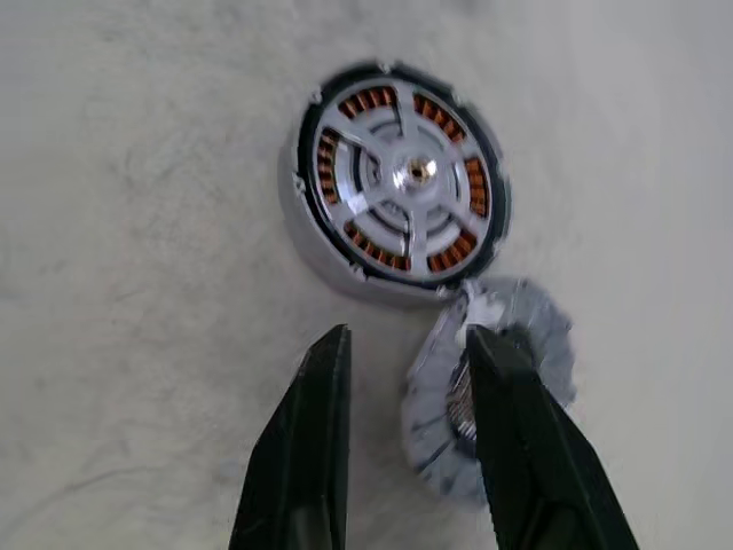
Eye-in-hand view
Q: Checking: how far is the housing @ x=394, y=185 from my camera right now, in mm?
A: 155 mm
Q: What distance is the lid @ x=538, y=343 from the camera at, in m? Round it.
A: 0.16 m
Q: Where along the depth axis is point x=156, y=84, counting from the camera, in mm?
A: 144 mm
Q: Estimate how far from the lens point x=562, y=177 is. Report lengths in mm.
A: 221 mm
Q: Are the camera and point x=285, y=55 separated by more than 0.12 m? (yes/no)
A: Yes
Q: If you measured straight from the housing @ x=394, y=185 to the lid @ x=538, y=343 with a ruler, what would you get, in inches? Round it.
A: 3 in
